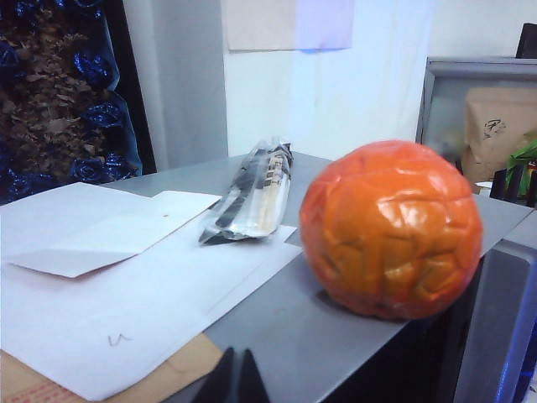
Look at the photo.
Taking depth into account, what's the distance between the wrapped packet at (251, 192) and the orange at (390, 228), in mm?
173 millimetres.

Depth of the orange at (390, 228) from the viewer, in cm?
13.6 centimetres.

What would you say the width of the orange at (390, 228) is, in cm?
7.0 centimetres.

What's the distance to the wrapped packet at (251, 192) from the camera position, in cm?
29.7 centimetres.

